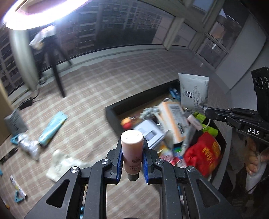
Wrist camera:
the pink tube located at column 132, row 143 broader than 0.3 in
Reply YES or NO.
YES
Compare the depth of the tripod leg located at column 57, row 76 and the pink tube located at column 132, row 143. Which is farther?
the tripod leg
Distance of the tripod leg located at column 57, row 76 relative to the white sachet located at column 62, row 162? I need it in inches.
roughly 8.7 in
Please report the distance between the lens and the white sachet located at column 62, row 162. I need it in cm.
roughly 17.8 cm
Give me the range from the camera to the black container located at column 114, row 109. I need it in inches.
roughly 9.6 in
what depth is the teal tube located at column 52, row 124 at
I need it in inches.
roughly 8.0 in
